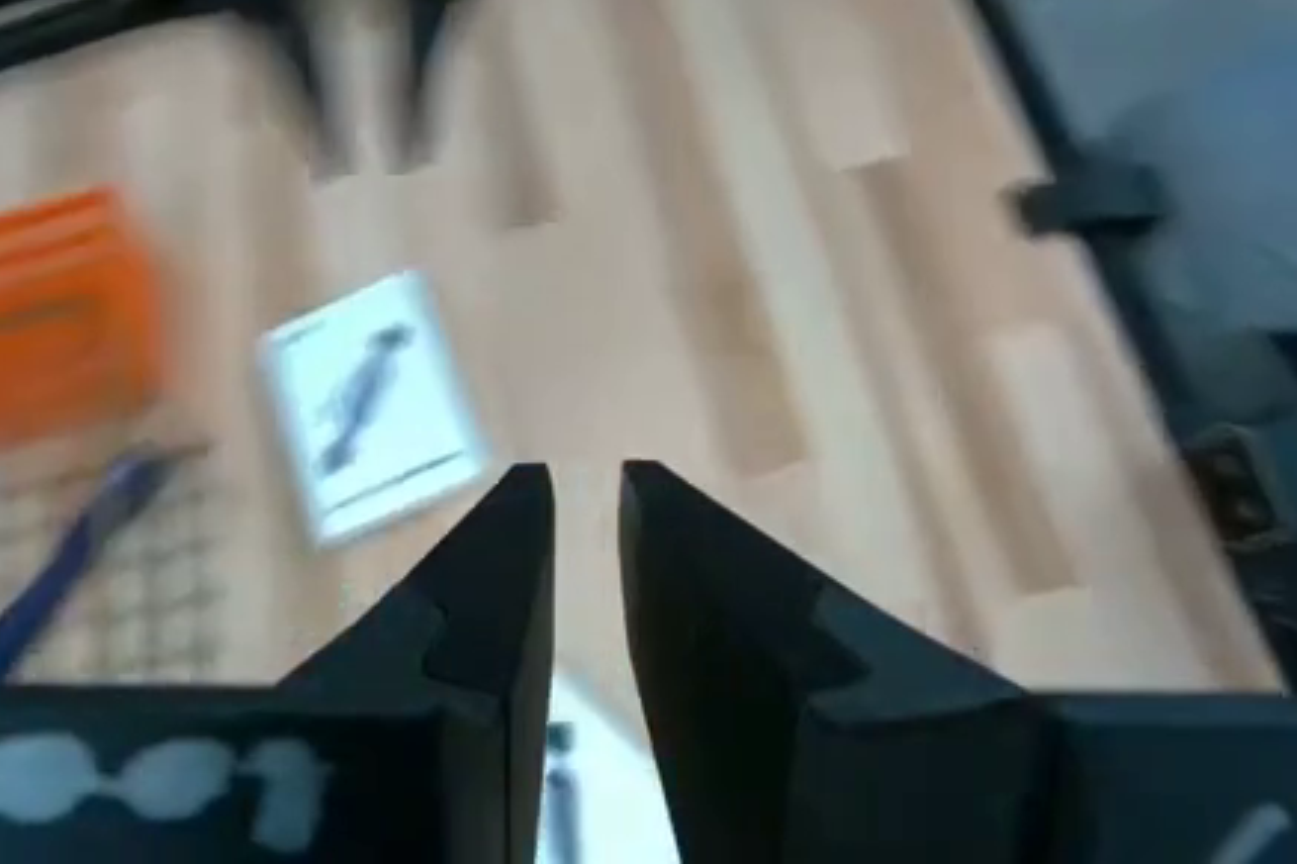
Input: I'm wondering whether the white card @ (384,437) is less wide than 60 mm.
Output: No.
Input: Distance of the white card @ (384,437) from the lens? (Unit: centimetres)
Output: Its depth is about 45.9 cm.
